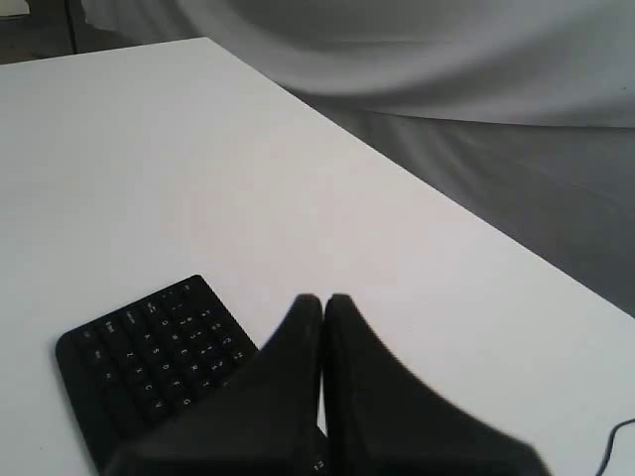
Check the distance from my fingertips to the keyboard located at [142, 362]. Tell me briefly. -> approx 35.0 cm
